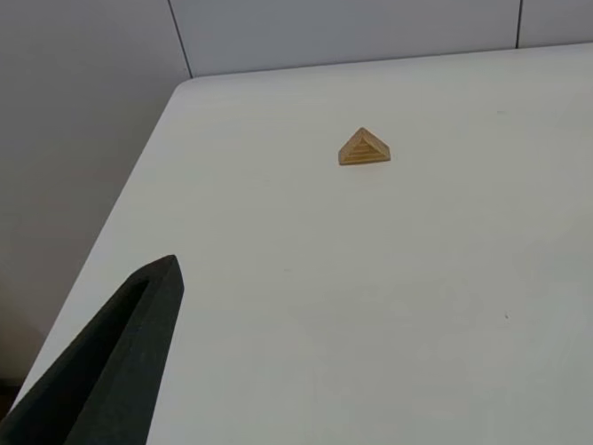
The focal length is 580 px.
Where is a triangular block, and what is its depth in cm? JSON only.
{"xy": [365, 149], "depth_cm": 52.5}
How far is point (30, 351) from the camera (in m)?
1.192
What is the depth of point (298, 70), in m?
0.691
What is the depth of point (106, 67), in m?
0.695
